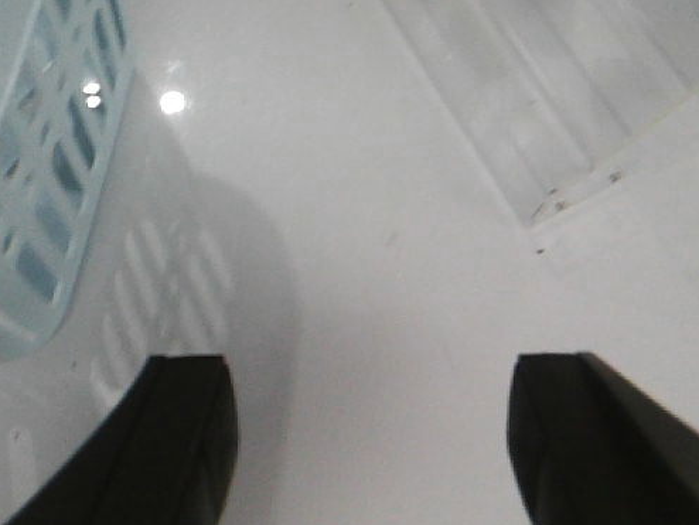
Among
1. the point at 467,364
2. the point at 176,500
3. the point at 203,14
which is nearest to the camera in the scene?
the point at 176,500

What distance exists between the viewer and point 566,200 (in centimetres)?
34.1

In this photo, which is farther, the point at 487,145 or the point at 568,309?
the point at 487,145

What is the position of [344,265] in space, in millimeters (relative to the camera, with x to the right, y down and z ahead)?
(-2, 1, 327)

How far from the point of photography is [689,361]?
0.320 metres

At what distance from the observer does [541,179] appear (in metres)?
0.347

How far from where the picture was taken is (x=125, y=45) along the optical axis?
0.319 meters

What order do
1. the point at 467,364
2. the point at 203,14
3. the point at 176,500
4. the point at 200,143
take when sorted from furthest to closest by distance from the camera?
the point at 203,14 > the point at 200,143 > the point at 467,364 > the point at 176,500

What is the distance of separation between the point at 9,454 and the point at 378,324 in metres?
0.162

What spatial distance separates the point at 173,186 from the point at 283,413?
12.1 centimetres

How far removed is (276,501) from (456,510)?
0.074 metres

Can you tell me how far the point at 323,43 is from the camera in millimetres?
367

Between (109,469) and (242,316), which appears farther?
(242,316)

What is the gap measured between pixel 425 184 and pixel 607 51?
13.2 cm

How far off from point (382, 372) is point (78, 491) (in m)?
0.235

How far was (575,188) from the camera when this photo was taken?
0.343m

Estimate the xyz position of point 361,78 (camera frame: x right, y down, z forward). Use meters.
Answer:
(0.006, -0.097, 0.361)

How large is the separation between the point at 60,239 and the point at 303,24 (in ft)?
0.572

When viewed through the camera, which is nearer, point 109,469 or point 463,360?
point 109,469

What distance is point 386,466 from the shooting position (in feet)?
0.986

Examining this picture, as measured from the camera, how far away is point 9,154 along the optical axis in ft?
0.705

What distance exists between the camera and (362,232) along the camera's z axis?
0.333 m

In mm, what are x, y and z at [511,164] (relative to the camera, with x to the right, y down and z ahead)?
(82, -49, 349)
